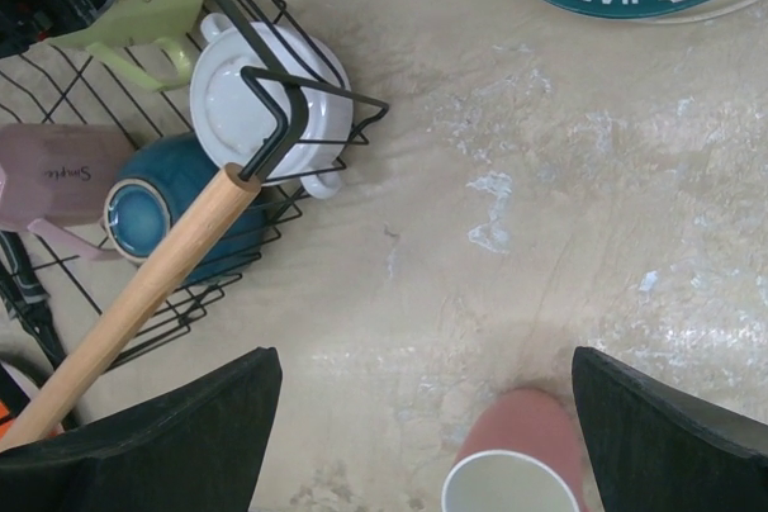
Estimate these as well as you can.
Out of the pink ceramic mug at (27, 174) and the white two-handled cup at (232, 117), the one positioned closer to the gripper's fingertips is the white two-handled cup.
With respect to the yellow-green mug at (150, 17), the fingertips show up on the right side of the frame.
Vertical direction of the yellow-green mug at (150, 17) from the pink ceramic mug at (27, 174) in the frame: up
